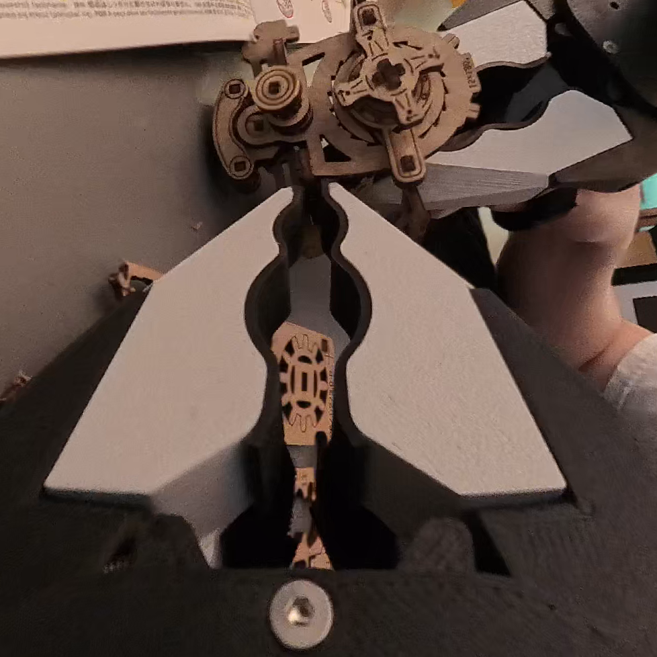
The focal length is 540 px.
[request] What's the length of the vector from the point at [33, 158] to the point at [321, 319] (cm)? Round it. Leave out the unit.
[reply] 12
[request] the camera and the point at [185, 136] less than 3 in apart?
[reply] no
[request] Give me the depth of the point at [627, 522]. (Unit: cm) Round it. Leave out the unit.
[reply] 7
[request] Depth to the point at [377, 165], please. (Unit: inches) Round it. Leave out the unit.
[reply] 6
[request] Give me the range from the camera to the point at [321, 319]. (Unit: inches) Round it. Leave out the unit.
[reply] 8
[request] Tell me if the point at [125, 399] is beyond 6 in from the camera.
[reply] no
